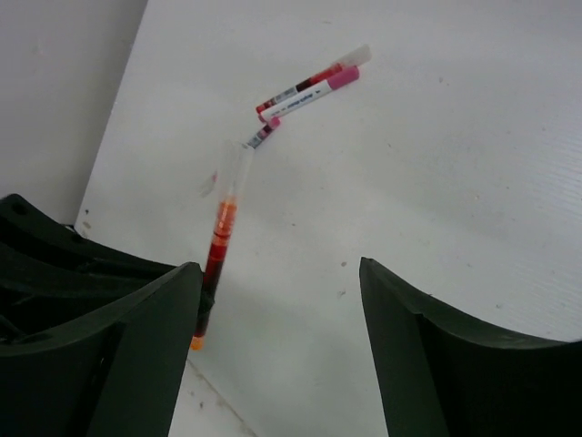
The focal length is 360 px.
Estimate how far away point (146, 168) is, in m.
0.540
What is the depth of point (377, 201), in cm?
32.1
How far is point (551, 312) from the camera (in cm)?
24.0
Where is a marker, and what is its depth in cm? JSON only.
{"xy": [360, 55], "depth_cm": 34.6}
